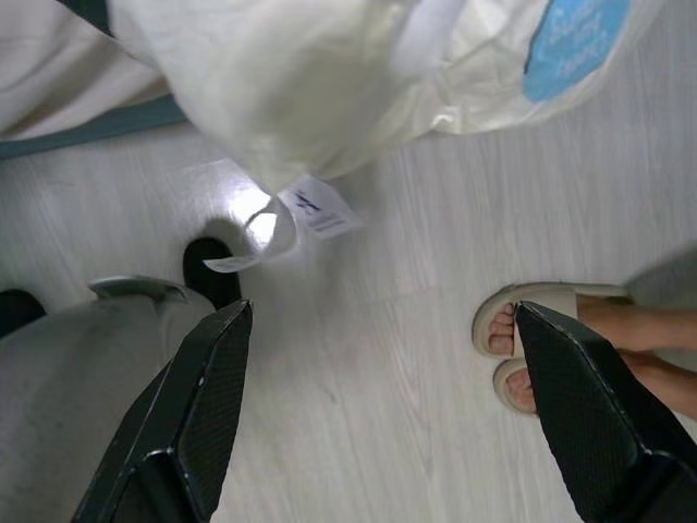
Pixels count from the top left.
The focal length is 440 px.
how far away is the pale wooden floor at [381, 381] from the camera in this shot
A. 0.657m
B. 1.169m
A

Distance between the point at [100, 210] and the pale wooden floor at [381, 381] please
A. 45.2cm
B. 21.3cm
A

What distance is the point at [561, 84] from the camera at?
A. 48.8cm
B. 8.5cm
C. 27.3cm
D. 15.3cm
C

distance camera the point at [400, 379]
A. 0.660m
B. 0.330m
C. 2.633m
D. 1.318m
A

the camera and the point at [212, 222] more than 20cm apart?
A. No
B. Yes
B

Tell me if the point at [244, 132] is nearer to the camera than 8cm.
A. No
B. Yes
A

